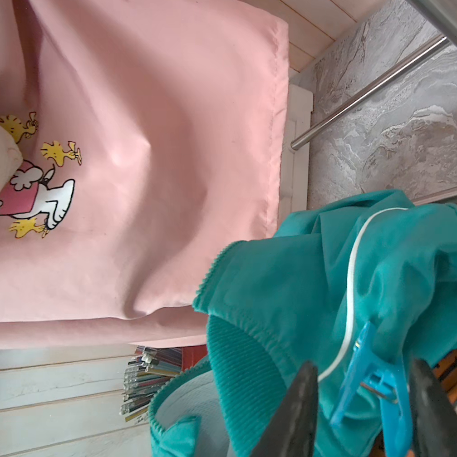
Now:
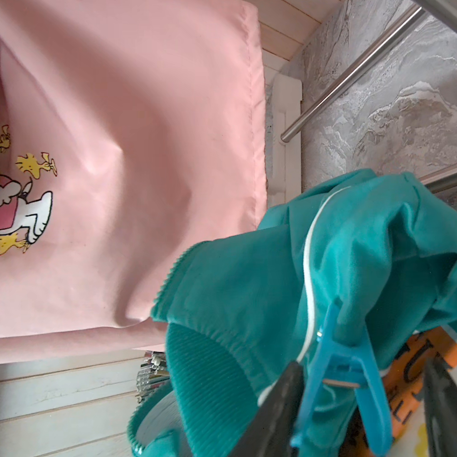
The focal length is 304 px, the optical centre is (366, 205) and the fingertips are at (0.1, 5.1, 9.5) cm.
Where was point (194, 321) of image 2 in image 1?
[234, 316]
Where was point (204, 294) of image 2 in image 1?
[243, 291]
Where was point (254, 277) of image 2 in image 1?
[288, 280]
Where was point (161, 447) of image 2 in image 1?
[182, 431]
